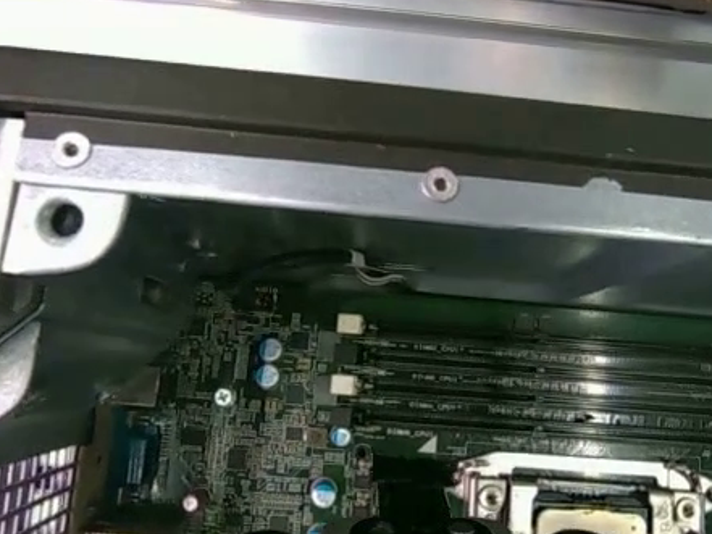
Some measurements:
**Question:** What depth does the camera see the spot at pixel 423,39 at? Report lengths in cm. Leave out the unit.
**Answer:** 27.0

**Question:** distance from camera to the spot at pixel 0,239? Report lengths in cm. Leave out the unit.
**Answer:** 8.5

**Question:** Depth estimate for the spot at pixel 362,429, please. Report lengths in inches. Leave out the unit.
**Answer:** 9.0

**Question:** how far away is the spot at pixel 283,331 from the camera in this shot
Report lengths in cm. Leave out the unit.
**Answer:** 23.4

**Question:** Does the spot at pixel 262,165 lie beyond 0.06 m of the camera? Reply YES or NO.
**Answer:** YES.

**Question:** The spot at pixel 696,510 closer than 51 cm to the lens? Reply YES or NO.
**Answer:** YES.

